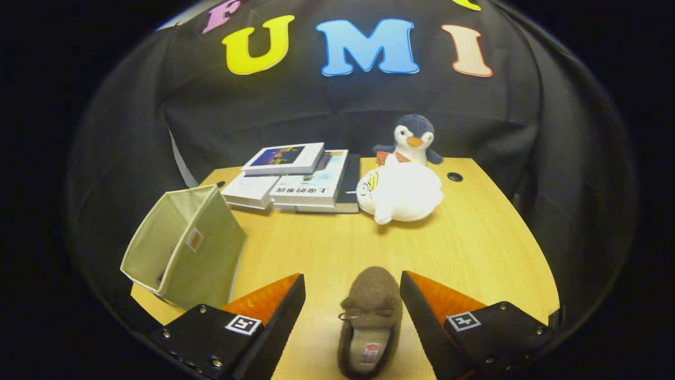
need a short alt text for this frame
Gripper over a table with a shoe, bin, books and plush toys

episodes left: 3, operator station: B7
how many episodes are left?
There are 3 episodes left.

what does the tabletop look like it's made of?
It looks like light-coloured wood or a wood-look laminate.

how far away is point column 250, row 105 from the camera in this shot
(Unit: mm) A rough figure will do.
699 millimeters, roughly.

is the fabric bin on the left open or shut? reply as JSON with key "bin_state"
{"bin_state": "open"}

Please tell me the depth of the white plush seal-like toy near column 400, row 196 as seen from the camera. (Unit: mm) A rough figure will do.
Approximately 369 millimeters.

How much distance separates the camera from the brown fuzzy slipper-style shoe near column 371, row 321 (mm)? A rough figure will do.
It's about 186 millimeters away.

